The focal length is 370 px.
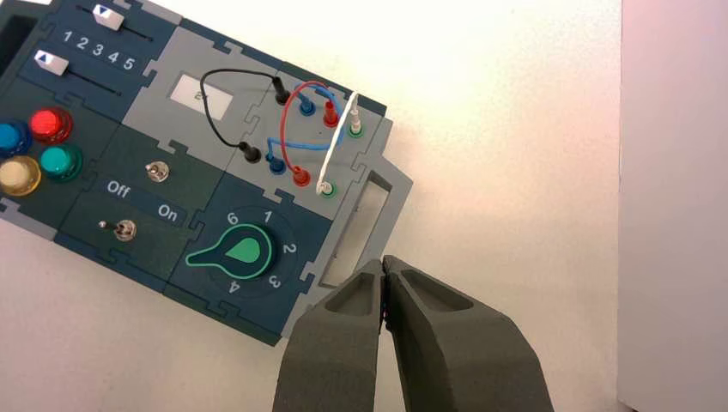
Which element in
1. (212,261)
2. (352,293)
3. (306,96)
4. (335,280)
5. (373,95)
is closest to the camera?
(352,293)

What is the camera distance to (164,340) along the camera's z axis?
0.367 metres

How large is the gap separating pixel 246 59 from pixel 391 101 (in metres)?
0.161

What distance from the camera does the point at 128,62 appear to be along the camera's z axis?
31.6cm

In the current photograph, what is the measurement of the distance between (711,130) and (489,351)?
355 millimetres

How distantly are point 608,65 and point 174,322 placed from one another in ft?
1.819

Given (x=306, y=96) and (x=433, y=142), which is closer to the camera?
(x=306, y=96)

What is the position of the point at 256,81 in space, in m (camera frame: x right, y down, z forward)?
(-0.092, -0.106, 0.316)

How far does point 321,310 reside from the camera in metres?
0.089

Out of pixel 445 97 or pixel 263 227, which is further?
pixel 445 97

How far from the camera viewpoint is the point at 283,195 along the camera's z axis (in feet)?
0.995

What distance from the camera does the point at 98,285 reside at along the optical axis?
37.2 centimetres

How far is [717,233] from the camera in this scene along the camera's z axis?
281 millimetres

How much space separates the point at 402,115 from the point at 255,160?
0.179 meters

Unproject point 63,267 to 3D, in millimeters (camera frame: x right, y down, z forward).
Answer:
(-310, 65, 374)

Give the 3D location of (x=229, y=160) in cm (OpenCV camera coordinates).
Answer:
(-11.2, -3.7, 30.6)

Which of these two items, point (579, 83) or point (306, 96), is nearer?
point (306, 96)

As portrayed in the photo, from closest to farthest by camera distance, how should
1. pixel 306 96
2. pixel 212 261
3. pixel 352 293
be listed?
1. pixel 352 293
2. pixel 212 261
3. pixel 306 96

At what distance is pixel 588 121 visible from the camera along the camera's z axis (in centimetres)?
40.9

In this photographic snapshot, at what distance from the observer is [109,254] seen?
0.294 m

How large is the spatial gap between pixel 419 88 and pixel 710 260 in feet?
0.983

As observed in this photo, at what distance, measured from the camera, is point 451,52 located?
41.6 centimetres

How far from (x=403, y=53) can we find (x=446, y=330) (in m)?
0.392
